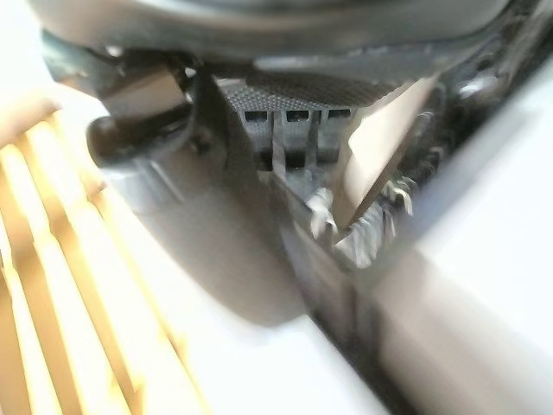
the spot at [282, 314] depth from viewpoint: 8.8 cm
nearer to lens (the spot at [123, 177] / the spot at [520, 163]): the spot at [123, 177]
range the spot at [489, 360] to the spot at [230, 207]: 14.1 cm
